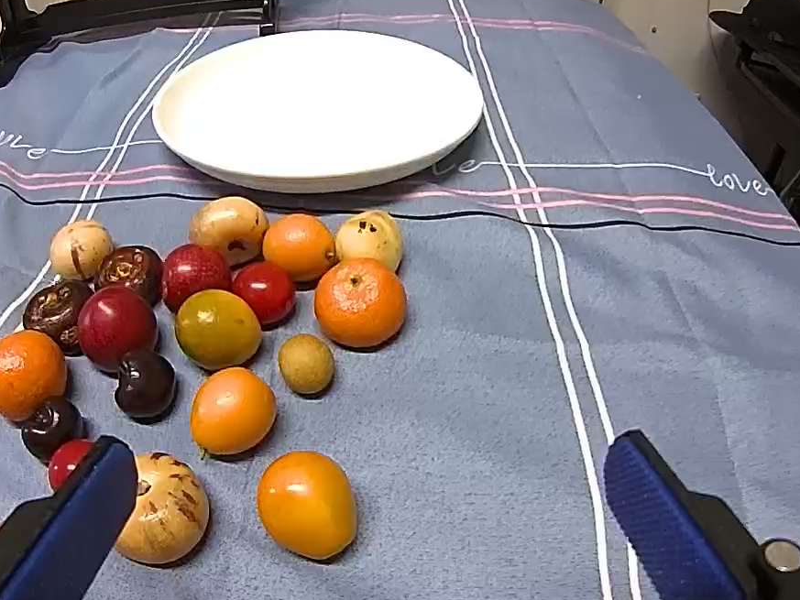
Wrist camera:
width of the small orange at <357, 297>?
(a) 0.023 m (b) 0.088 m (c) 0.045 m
c

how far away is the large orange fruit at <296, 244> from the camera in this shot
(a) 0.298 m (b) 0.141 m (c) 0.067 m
a

